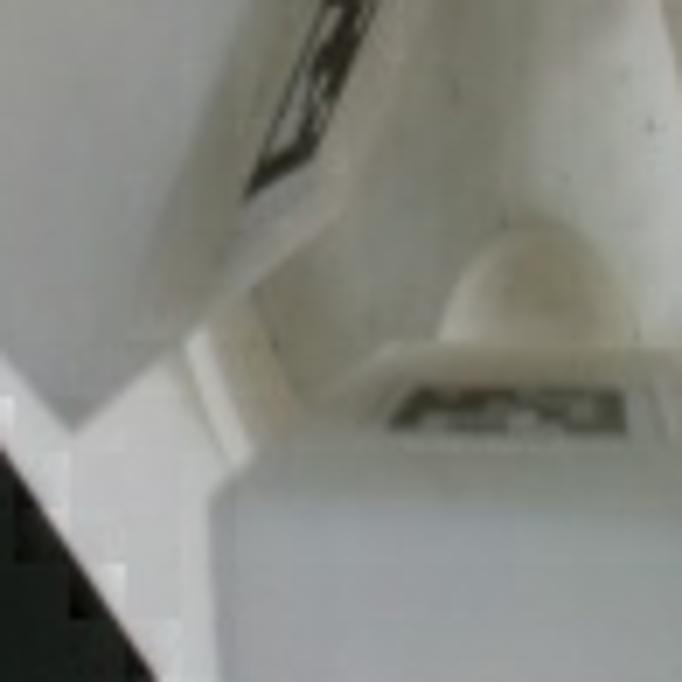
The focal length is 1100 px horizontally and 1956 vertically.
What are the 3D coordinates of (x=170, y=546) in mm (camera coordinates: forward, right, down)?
(154, -23, 16)

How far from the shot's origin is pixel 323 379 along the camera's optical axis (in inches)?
6.81

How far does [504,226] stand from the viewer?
6.59 inches

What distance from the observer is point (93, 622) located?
191 mm

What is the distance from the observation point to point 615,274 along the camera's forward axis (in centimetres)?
16.7

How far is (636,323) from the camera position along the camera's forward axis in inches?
6.63

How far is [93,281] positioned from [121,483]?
6.8 centimetres

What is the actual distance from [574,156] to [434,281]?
2.4 cm

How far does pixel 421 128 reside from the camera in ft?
0.542

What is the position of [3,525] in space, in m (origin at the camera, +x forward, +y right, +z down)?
(0.189, -0.056, 0.017)

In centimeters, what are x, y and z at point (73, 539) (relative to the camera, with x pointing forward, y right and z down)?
(15.5, -3.7, 1.5)

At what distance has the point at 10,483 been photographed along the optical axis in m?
0.188

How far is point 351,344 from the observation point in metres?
0.172

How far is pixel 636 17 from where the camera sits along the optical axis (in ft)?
0.522
